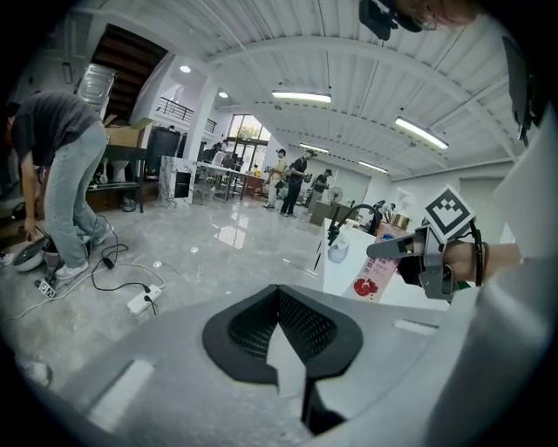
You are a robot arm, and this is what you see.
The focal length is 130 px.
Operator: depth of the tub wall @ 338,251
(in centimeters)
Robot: 45.2 cm, roughly.
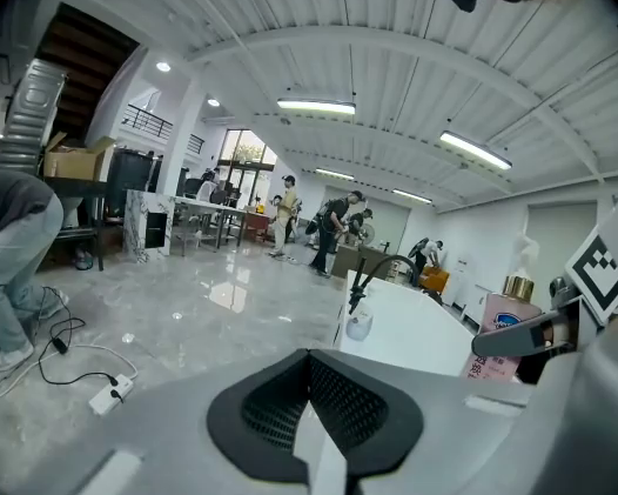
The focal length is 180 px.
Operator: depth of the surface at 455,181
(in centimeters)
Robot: 351.0 cm, roughly.
